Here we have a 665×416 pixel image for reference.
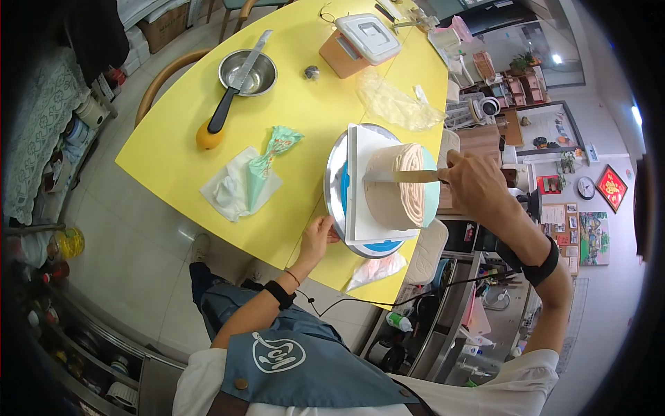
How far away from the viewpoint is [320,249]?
0.395 metres

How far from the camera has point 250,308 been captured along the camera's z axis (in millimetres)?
302

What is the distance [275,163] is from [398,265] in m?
0.541

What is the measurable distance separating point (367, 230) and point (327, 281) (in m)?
0.226

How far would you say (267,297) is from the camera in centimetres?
32.7

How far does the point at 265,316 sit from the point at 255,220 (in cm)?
22.5

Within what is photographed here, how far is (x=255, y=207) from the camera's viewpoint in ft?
1.514

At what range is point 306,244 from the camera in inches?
16.00

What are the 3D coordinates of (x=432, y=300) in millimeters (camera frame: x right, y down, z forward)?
(838, 738, 1436)

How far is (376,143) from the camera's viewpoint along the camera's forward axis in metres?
0.503

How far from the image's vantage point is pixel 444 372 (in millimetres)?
1171

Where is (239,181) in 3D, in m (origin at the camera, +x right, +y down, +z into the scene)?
(-0.193, -0.057, 0.439)

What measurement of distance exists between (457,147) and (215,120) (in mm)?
1243

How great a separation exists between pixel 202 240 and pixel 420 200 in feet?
3.283

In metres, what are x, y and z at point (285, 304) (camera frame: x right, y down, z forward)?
(-0.074, 0.169, 0.341)

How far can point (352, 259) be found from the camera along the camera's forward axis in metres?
0.619

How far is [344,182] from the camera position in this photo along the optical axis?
45.5 centimetres
